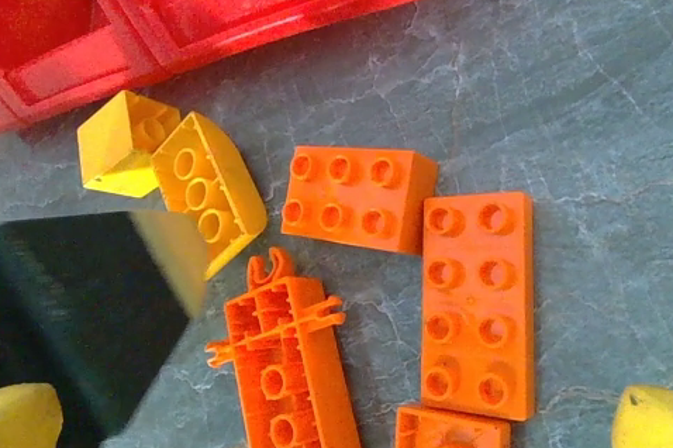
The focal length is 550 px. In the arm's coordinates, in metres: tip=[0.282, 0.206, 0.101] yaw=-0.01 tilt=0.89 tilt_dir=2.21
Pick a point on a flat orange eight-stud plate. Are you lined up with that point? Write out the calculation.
Flat orange eight-stud plate: pixel (479, 302)
Where the gripper would land if lowered vertically: (498, 378)
Error right in the image ≈ -0.004 m
Error up in the image ≈ 0.021 m
Image right, in the arm's axes = (cos(yaw), sin(yaw)) = (cos(-0.01), sin(-0.01)) = (1.000, -0.010)
Image up, in the arm's axes = (-sin(yaw), cos(yaw)) = (0.010, 1.000)
Move = error right × image right + error up × image up = -0.004 × (1.000, -0.010) + 0.021 × (0.010, 1.000) = (-0.004, 0.021) m
Target = tip + move = (0.282, 0.206) + (-0.004, 0.021) = (0.278, 0.227) m
Length of the move = √((-0.004)² + 0.021²) = 0.021 m
Lined up (within 0.02 m)? 0.021 ≥ 0.02, so no
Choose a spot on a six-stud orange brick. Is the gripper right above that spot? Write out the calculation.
Six-stud orange brick: pixel (356, 196)
Where the gripper would land if lowered vertically: (498, 378)
Error right in the image ≈ -0.040 m
Error up in the image ≈ 0.056 m
Image right, in the arm's axes = (cos(yaw), sin(yaw)) = (cos(-0.01), sin(-0.01)) = (1.000, -0.010)
Image up, in the arm's axes = (-sin(yaw), cos(yaw)) = (0.010, 1.000)
Move = error right × image right + error up × image up = -0.040 × (1.000, -0.010) + 0.056 × (0.010, 1.000) = (-0.039, 0.056) m
Target = tip + move = (0.282, 0.206) + (-0.039, 0.056) = (0.243, 0.262) m
Length of the move = √((-0.039)² + 0.056²) = 0.068 m
Lined up (within 0.02 m)? 0.068 ≥ 0.02, so no
